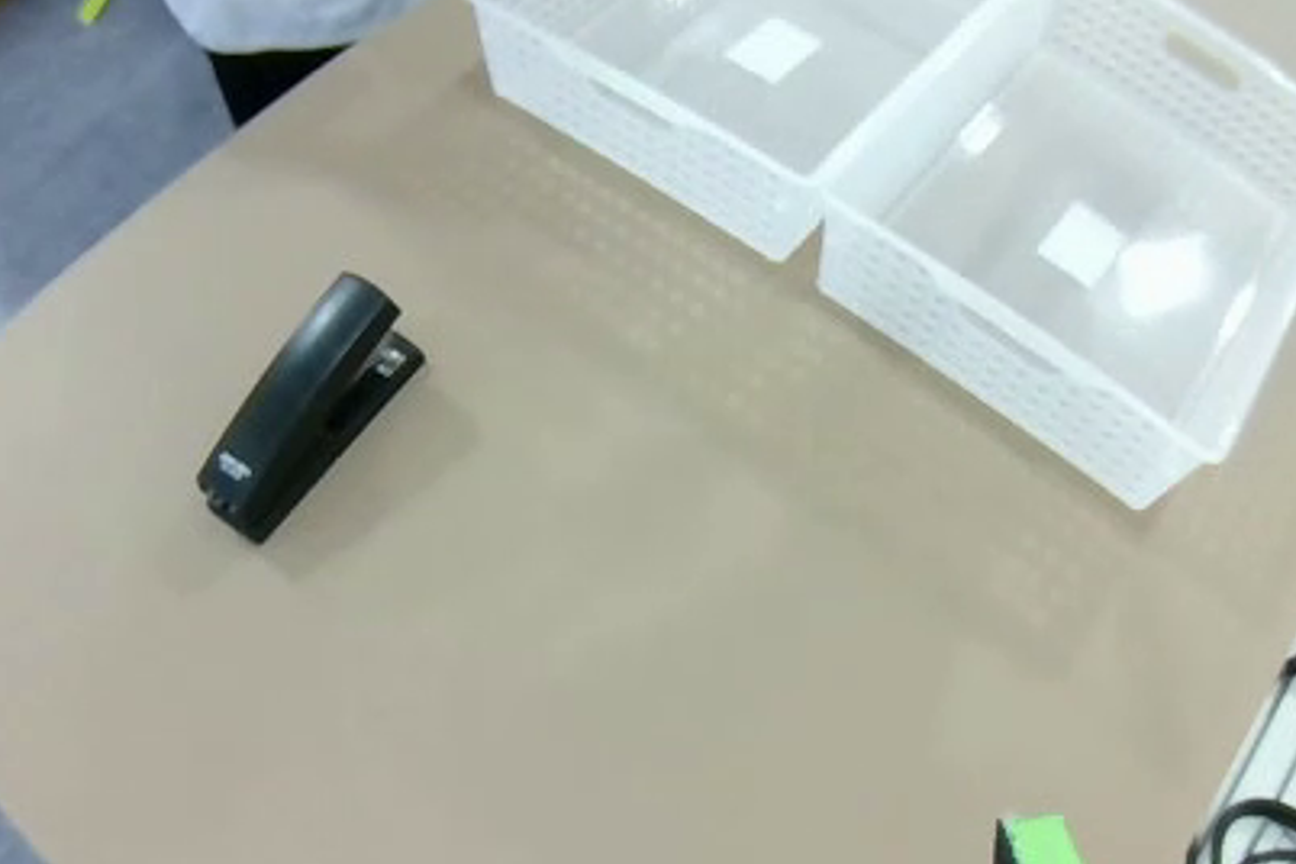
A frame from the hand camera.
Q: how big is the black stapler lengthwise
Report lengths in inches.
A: 4.6
